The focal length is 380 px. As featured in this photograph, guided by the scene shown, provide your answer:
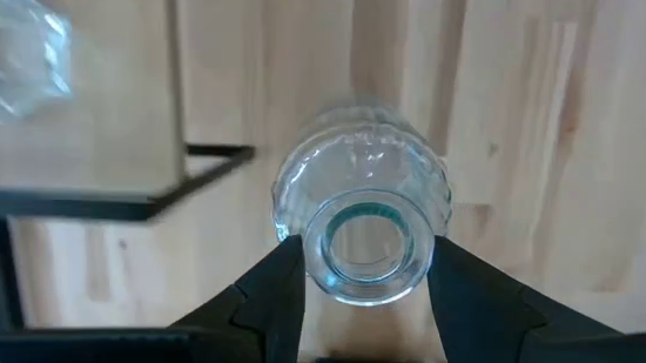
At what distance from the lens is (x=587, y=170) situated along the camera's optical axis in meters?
0.31

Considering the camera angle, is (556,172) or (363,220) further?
(556,172)

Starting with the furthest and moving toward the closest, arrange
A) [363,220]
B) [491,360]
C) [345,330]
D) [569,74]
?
[345,330] > [569,74] > [363,220] > [491,360]

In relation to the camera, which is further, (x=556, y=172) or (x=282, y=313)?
(x=556, y=172)

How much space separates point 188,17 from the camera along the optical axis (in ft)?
1.03

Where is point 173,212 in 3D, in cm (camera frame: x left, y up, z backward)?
(13.9, -2.8, -35.7)

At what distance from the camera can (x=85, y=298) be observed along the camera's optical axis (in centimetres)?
38.8

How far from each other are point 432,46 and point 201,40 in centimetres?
18.9

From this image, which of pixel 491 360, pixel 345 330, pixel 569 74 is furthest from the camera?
pixel 345 330

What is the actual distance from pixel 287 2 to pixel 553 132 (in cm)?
24.3

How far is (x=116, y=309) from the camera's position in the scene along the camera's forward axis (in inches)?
15.28

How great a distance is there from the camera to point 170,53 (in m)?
0.32

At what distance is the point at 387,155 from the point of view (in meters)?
0.11

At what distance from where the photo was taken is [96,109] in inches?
7.51

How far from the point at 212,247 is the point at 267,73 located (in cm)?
16.8

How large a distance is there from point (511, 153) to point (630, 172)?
0.335ft

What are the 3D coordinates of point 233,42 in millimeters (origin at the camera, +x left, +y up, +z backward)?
(74, 114, -318)

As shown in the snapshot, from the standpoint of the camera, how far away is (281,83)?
1.055 ft

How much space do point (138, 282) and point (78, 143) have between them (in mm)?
227

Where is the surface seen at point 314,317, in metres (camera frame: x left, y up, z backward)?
(0.008, -0.133, -0.369)

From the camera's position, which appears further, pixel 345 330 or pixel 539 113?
pixel 345 330

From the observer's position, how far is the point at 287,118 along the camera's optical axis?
0.33 meters

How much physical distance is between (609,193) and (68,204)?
38.9 cm
